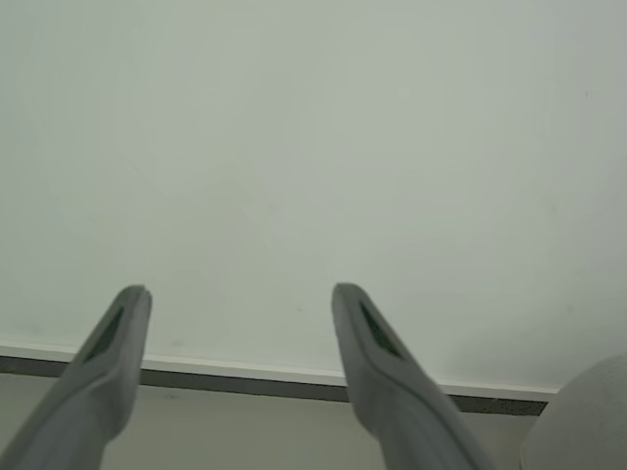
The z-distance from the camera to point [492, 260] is 29.4 inches.
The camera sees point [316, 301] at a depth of 28.1 inches.
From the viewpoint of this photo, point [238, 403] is 29.1 inches away.
